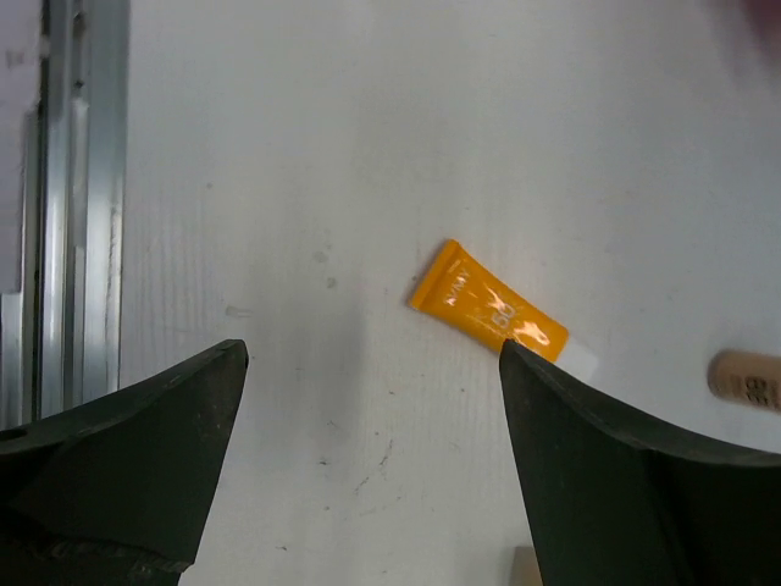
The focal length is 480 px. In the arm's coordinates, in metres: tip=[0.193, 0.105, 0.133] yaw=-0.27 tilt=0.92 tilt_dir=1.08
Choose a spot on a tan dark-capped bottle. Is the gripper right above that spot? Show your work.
Tan dark-capped bottle: pixel (745, 377)
Going straight down, the gripper lands at: (320, 330)
Error right in the image ≈ 0.266 m
Error up in the image ≈ -0.031 m
Image right, in the arm's axes = (cos(yaw), sin(yaw)) = (cos(-0.27), sin(-0.27)) = (0.964, -0.267)
Image up, in the arm's axes = (-sin(yaw), cos(yaw)) = (0.267, 0.964)
Move = error right × image right + error up × image up = 0.266 × (0.964, -0.267) + (-0.031) × (0.267, 0.964) = (0.248, -0.101) m
New position = tip + move = (0.193, 0.105) + (0.248, -0.101) = (0.441, 0.004) m
Length of the move = √(0.248² + (-0.101)²) = 0.268 m
Lined up (within 0.02 m)? 0.268 ≥ 0.02, so no
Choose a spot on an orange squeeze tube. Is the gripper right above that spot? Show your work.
Orange squeeze tube: pixel (457, 292)
Going straight down, the gripper lands at: (320, 330)
Error right in the image ≈ 0.074 m
Error up in the image ≈ 0.022 m
Image right, in the arm's axes = (cos(yaw), sin(yaw)) = (cos(-0.27), sin(-0.27)) = (0.964, -0.267)
Image up, in the arm's axes = (-sin(yaw), cos(yaw)) = (0.267, 0.964)
Move = error right × image right + error up × image up = 0.074 × (0.964, -0.267) + 0.022 × (0.267, 0.964) = (0.077, 0.001) m
New position = tip + move = (0.193, 0.105) + (0.077, 0.001) = (0.270, 0.106) m
Length of the move = √(0.077² + 0.001²) = 0.077 m
Lined up (within 0.02 m)? 0.077 ≥ 0.02, so no
